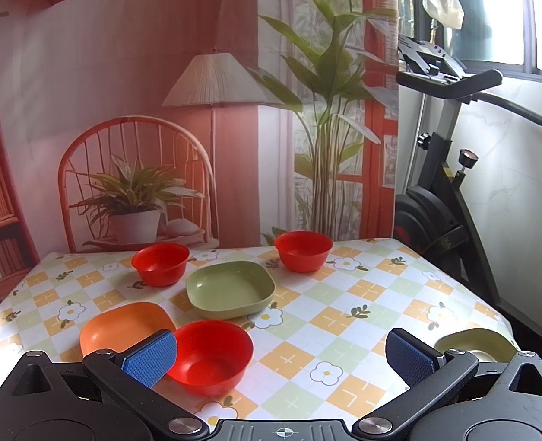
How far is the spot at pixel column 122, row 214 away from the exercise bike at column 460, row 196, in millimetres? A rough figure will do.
917 millimetres
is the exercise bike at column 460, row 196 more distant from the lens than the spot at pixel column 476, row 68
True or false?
false
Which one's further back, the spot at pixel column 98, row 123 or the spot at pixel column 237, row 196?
the spot at pixel column 237, row 196
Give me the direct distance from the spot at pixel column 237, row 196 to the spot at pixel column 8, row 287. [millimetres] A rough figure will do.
763 millimetres
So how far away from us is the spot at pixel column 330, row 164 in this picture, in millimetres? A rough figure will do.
846 millimetres
